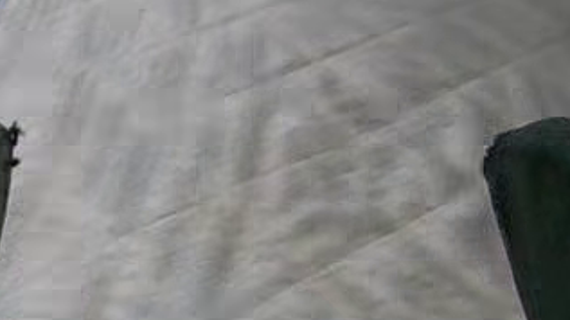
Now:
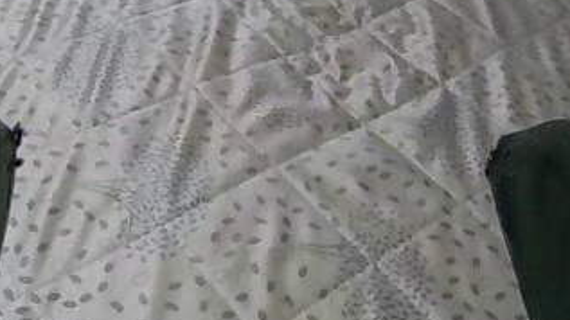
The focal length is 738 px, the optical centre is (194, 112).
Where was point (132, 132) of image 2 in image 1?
[163, 240]
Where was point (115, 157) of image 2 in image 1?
[147, 269]
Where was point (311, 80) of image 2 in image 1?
[346, 179]
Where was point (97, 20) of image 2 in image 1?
[129, 122]
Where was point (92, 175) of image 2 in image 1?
[122, 289]
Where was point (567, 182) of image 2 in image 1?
on the gripper
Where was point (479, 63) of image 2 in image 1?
hidden
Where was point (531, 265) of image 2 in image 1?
on the gripper
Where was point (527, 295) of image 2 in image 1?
on the gripper
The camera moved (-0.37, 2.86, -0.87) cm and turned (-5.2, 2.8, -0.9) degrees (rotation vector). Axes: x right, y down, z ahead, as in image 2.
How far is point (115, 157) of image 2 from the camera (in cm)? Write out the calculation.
In image 1: (147, 269)
Lens distortion: small
Without the rotation = (147, 269) rotated by (5.2, -2.8, 0.9) degrees = (110, 200)
Parallax in y = 200 − 157 = 43 px
Pixels from centre = 200 − 112 = 88 px
Depth = (focal length × move down − pixels from centre × move ahead) / parallax = (738 × 2.86 − 88 × (-0.87)) / 43 = (2110.68 − (-76.56)) / 43 = 2187.24 / 43 = 50.9 cm
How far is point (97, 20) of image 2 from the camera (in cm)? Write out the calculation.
In image 1: (129, 122)
Lens distortion: small
Without the rotation = (129, 122) rotated by (5.2, -2.8, 0.9) degrees = (93, 53)
Parallax in y = 53 − 20 = 33 px
Pixels from centre = 53 − 112 = -59 px
Depth = (focal length × move down − pixels from centre × move ahead) / parallax = (738 × 2.86 − (-59) × (-0.87)) / 33 = (2110.68 − 51.33) / 33 = 2059.35 / 33 = 62.4 cm
